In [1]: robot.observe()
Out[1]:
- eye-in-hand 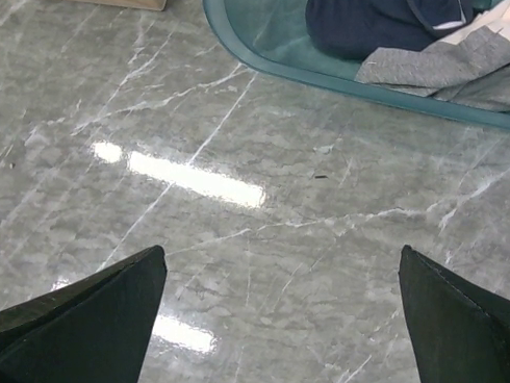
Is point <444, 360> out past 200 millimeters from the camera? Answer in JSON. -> {"estimate": false}
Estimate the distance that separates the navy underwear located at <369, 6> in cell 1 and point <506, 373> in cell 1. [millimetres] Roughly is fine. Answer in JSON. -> {"estimate_mm": 357}
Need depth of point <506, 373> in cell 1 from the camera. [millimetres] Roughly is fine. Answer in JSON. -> {"estimate_mm": 68}
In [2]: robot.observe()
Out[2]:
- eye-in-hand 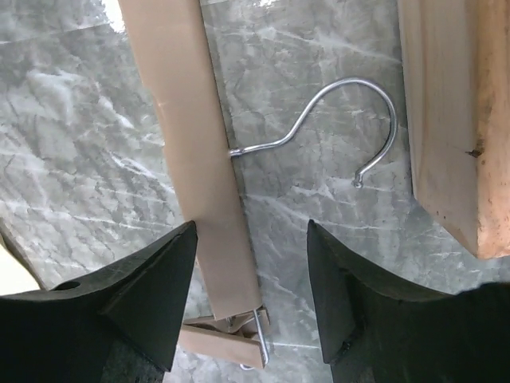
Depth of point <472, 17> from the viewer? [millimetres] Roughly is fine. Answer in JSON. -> {"estimate_mm": 85}
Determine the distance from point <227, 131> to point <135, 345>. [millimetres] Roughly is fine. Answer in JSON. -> {"estimate_mm": 97}
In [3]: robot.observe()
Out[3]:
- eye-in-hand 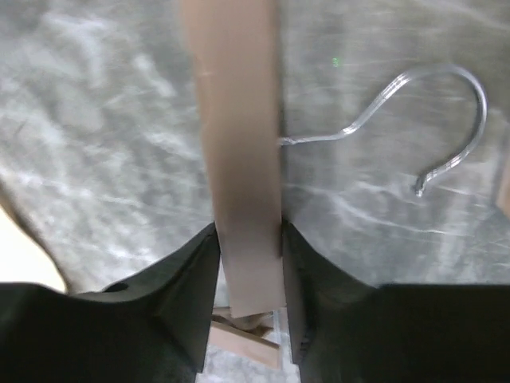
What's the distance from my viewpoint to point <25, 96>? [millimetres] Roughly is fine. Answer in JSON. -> {"estimate_mm": 117}
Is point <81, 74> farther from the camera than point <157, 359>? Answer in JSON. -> {"estimate": true}
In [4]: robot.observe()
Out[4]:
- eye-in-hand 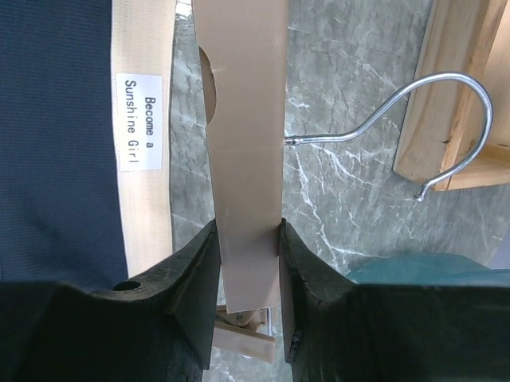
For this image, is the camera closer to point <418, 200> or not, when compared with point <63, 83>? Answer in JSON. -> {"estimate": false}
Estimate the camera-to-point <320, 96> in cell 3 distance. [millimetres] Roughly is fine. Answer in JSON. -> {"estimate_mm": 115}
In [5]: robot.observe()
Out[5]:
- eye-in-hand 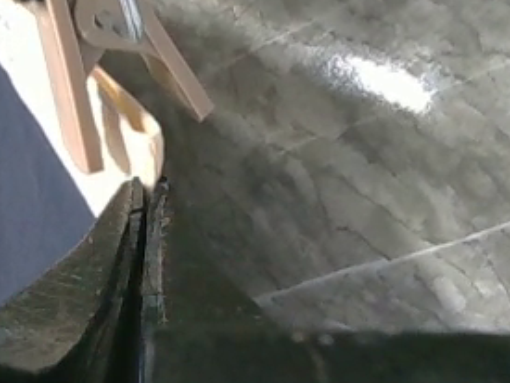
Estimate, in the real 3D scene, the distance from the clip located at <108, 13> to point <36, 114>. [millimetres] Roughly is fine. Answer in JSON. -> {"estimate_mm": 181}
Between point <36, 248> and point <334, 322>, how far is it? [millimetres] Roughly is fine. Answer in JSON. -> {"estimate_mm": 142}
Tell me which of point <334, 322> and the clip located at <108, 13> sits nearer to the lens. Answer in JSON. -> {"estimate": "clip located at <108, 13>"}
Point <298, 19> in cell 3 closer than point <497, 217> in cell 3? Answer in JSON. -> {"estimate": true}
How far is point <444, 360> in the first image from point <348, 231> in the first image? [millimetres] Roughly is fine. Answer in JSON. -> {"estimate_mm": 258}
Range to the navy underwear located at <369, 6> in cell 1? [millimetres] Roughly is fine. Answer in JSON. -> {"estimate_mm": 361}
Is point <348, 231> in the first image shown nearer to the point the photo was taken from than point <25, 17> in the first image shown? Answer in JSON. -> {"estimate": true}
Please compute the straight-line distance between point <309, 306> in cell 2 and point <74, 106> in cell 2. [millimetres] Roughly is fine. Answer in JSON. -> {"estimate_mm": 169}
